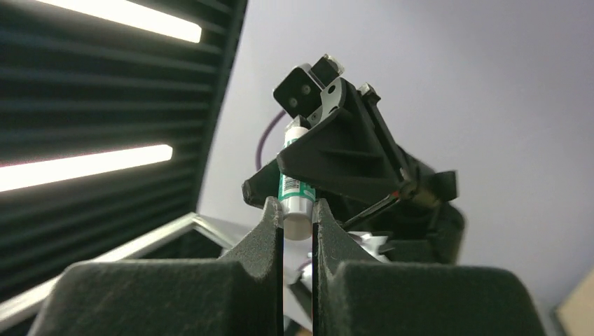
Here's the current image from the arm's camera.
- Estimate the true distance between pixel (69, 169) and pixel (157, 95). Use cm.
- Straight line: 91.0cm.
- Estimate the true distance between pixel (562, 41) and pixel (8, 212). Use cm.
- Straight line: 290.5cm.
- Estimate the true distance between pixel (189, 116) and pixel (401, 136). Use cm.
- Straight line: 276.7cm.
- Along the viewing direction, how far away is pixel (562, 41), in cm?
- It's roughly 53.9cm from the lens.
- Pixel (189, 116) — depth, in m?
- The depth is 3.056m.
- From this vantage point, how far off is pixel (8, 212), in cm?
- It's roughly 202.5cm from the lens.
